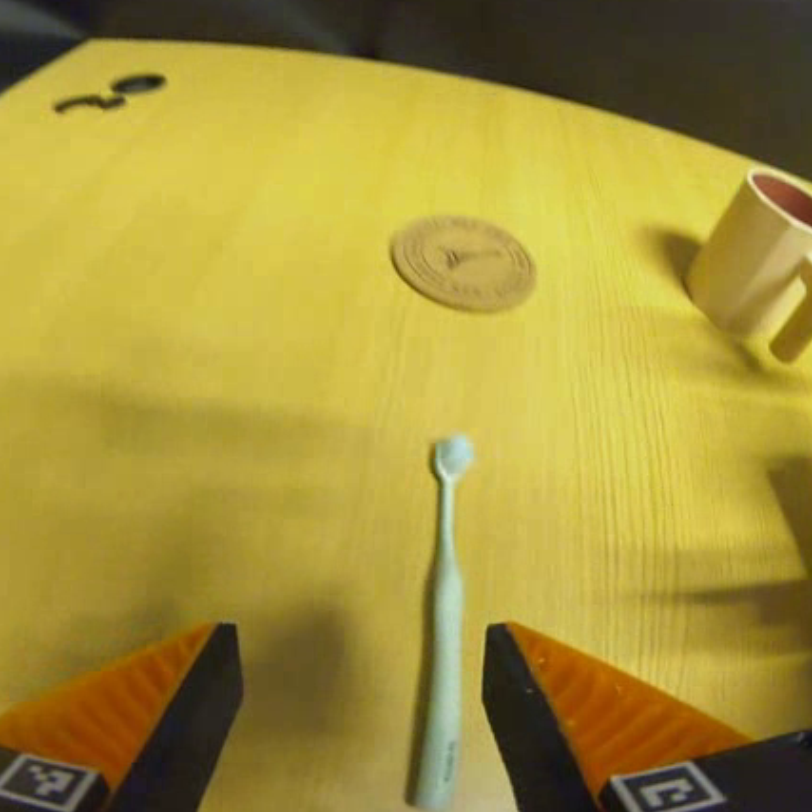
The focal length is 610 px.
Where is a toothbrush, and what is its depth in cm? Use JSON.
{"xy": [455, 453], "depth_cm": 25.7}
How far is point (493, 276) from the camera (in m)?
0.34
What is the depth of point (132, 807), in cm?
6.2
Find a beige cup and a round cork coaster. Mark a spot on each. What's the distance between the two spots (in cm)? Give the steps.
Beige cup: at (776, 244), depth: about 29.3 cm
Round cork coaster: at (463, 263), depth: about 34.8 cm
Difference in the image plane: about 18.3 cm
Depth difference = 34.8 - 29.3 = 5.5 cm
Distance = sqrt(difference in the image plane^2 + depth difference^2) = sqrt(18.3^2 + 5.5^2) = 19.1 cm
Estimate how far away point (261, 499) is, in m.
0.23
